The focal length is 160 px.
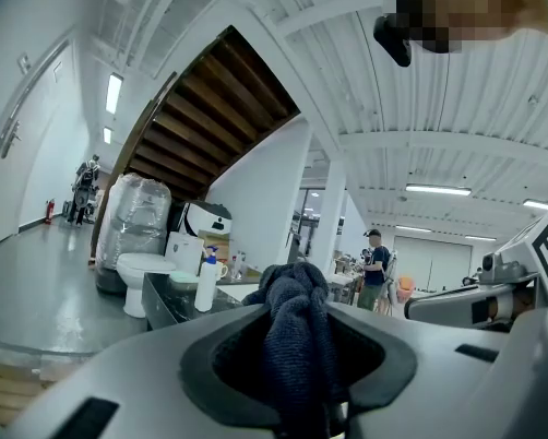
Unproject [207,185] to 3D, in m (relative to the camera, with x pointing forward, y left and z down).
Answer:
(2.597, 1.073, -0.557)

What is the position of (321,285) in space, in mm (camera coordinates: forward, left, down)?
(104, -32, 45)

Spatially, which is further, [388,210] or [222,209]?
[388,210]

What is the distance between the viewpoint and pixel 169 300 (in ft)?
1.469

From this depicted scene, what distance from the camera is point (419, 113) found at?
50.67 inches

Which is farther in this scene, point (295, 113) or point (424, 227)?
point (424, 227)

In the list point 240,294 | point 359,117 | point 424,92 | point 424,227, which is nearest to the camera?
point 240,294

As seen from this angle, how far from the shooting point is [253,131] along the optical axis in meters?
2.059

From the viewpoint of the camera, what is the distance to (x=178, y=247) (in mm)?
1332

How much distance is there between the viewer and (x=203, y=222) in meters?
1.697

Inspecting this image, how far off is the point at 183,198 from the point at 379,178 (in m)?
3.698

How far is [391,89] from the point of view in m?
1.201

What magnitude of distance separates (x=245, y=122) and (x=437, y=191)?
3106 millimetres

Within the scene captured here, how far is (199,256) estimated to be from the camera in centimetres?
139.8

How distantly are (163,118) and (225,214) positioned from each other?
1.334 meters

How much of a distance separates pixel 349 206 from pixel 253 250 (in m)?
3.832

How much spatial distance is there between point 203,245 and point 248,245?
1.797ft

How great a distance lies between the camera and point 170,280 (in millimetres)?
622

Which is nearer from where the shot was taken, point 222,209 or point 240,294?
point 240,294

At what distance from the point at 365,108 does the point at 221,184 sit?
225.1 centimetres

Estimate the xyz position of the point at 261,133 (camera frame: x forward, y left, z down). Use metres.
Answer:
(2.108, 0.186, -1.160)

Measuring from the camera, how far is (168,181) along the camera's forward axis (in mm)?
2317

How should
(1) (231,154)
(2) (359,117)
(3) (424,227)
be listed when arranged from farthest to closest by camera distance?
1. (3) (424,227)
2. (1) (231,154)
3. (2) (359,117)
